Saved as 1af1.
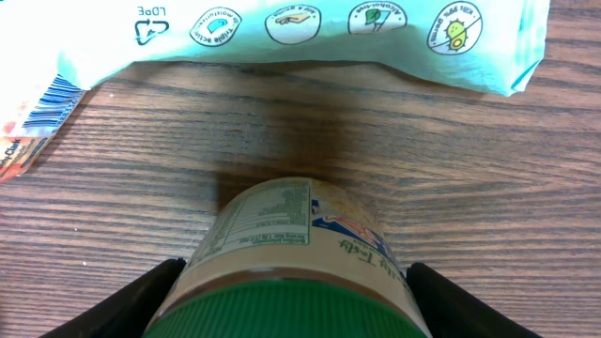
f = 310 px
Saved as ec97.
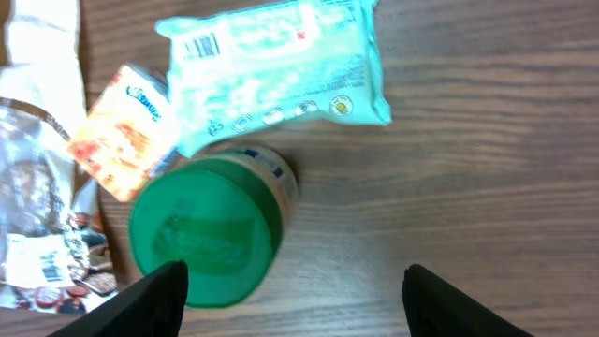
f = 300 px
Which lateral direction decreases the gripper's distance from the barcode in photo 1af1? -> left
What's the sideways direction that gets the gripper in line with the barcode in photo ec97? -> left
